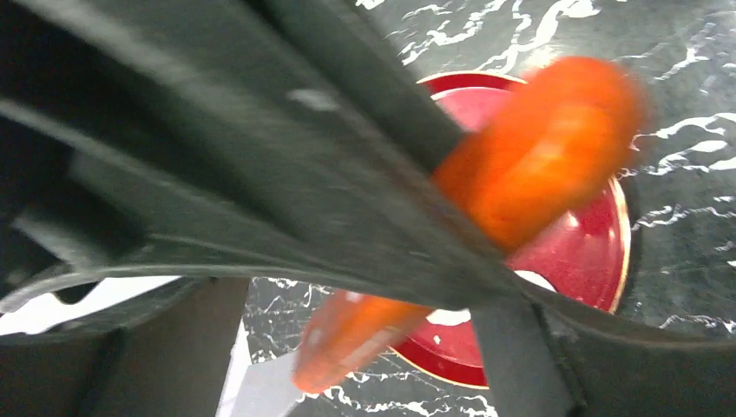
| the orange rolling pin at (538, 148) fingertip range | 10.1 cm |
